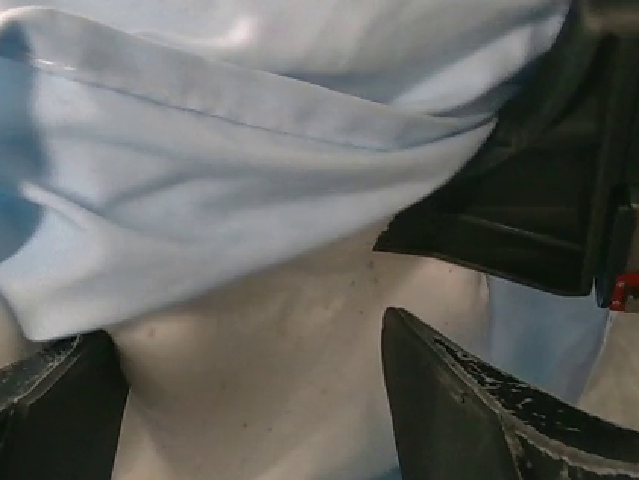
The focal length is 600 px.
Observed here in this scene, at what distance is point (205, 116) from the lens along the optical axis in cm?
10.8

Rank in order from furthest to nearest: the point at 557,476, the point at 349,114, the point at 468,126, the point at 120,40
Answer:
the point at 468,126 > the point at 349,114 > the point at 120,40 > the point at 557,476

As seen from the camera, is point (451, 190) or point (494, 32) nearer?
point (494, 32)

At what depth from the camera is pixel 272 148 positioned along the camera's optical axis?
0.371ft

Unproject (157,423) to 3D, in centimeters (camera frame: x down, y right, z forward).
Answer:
(4.4, -3.9, 14.0)

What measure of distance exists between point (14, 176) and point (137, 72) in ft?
0.092

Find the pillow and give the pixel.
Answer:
(281, 392)

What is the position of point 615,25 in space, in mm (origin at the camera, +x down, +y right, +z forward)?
(-44, 60, 126)

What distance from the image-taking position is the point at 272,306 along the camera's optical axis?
145 mm

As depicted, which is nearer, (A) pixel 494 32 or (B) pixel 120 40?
(B) pixel 120 40

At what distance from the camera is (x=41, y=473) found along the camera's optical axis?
87 mm

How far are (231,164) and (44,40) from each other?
0.127 feet

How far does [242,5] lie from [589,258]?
0.406 feet

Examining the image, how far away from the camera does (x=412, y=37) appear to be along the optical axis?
12.3 centimetres

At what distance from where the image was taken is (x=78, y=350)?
0.354 feet

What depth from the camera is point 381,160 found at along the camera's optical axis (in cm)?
13.0

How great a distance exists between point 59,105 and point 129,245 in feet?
0.088

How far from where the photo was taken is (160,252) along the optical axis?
108mm
